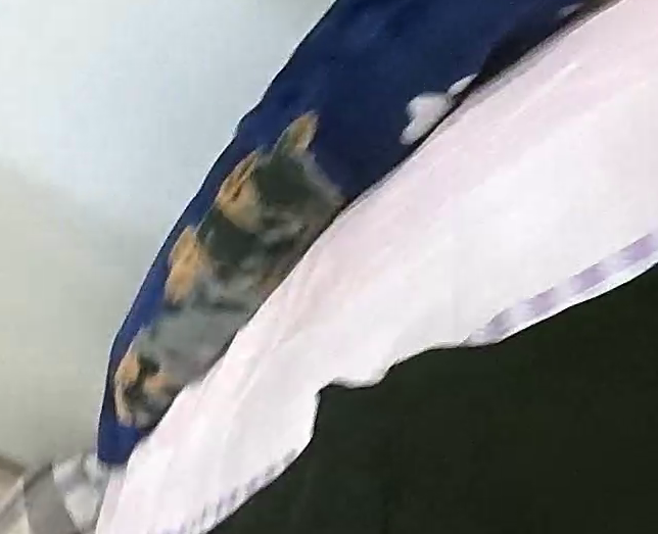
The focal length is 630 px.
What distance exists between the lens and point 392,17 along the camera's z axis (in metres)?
0.431

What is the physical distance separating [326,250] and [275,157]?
8.9 centimetres

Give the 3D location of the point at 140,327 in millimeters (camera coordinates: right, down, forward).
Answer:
(-204, 55, 660)

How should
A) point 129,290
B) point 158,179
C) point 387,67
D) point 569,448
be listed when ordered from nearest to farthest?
point 569,448
point 387,67
point 158,179
point 129,290

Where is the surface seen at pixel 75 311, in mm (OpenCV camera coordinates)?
(-368, 43, 864)

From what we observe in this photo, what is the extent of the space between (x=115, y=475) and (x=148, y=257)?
0.284m

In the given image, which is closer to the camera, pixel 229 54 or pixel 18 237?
pixel 229 54

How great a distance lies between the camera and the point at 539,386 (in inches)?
8.81

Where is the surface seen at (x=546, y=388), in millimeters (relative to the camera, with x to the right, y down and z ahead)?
(80, 44, 221)

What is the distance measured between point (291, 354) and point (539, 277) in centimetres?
24.2

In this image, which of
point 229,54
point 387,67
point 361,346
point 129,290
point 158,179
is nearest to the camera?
point 361,346

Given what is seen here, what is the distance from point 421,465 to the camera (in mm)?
247

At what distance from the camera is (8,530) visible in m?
0.822

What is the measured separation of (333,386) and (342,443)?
38 mm

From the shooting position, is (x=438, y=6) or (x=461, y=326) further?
(x=438, y=6)

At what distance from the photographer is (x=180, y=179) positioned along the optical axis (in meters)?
0.707

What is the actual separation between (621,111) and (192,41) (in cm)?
43.6

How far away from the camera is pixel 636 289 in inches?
8.42

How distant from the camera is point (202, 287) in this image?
59.1 cm

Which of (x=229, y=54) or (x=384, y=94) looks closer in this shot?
(x=384, y=94)

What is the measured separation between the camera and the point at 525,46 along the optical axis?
0.430 m

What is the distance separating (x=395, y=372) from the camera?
0.300m

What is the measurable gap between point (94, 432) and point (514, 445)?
3.285 ft
